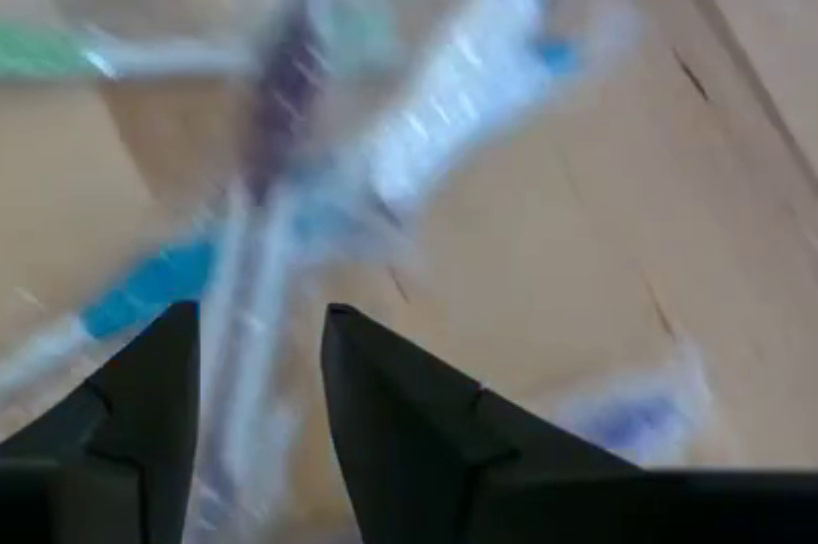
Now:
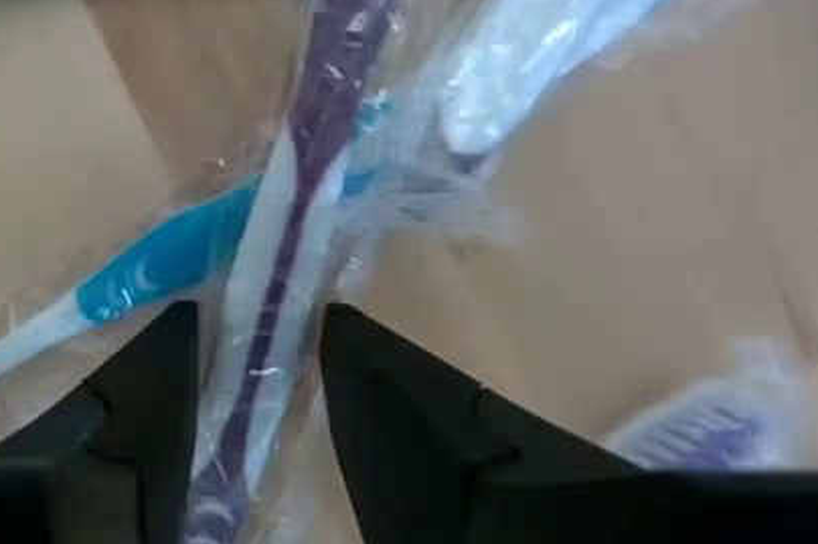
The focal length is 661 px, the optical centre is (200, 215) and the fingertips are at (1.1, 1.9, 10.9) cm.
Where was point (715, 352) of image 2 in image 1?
[609, 361]
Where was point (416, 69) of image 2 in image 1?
[349, 140]
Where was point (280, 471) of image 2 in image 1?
[260, 469]
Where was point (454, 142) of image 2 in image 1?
[384, 196]
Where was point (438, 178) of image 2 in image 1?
[372, 224]
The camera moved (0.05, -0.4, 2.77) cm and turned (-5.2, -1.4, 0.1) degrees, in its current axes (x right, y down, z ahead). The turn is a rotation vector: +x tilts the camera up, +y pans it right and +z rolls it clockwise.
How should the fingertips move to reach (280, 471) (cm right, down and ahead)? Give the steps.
Match in image 1: (260, 469)
Lens distortion: small
Without the rotation = (260, 469) rotated by (5.2, 1.4, -0.1) degrees = (275, 403)
Parallax in y = 403 - 471 = -68 px
Pixels from centre = 403 - 215 = 188 px
Depth = (focal length × move down - pixels from centre × move ahead) / parallax = (661 × (-0.4) - 188 × 2.77) / (-68) = (-264.4 - 520.76) / (-68) = -785.16 / (-68) = 11.5 cm
Right of the camera = (x - centre x) × depth / focal length = (280 - 200) × 11.5 / 661 = 1.4 cm
Down from the camera = (y - centre y) × depth / focal length = (471 - 215) × 11.5 / 661 = 4.5 cm
From the fingertips = (right, down, depth) - fingertips = (1.4, 4.5, 11.5) - (1.1, 1.9, 10.9) = (0.3, 2.6, 0.6) cm
Between the fingers? no
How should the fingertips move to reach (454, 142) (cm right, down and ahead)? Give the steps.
Match in image 1: (384, 196)
Lens distortion: small
Without the rotation = (384, 196) rotated by (5.2, 1.4, -0.1) degrees = (403, 135)
Parallax in x = 403 - 454 = -51 px
Pixels from centre = 403 - 200 = 203 px
Depth = (focal length × move right - pixels from centre × move ahead) / parallax = (661 × 0.05 - 203 × 2.77) / (-51) = (33.05 - 562.31) / (-51) = -529.26 / (-51) = 10.4 cm
Right of the camera = (x - centre x) × depth / focal length = (454 - 200) × 10.4 / 661 = 4.0 cm
Down from the camera = (y - centre y) × depth / focal length = (142 - 215) × 10.4 / 661 = -1.1 cm
From the fingertips = (right, down, depth) - fingertips = (4.0, -1.1, 10.4) - (1.1, 1.9, 10.9) = (2.9, -3.0, -0.5) cm
Between the fingers? no
